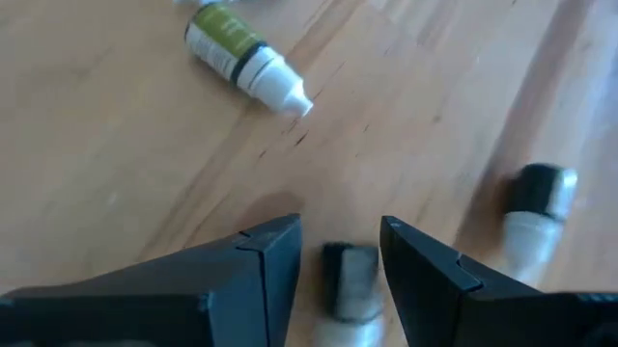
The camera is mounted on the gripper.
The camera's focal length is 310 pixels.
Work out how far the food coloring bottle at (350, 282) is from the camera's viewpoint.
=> around 11.1 cm
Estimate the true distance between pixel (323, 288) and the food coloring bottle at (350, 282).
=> around 1.0 cm
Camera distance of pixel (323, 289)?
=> around 11.1 cm
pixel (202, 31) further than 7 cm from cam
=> yes
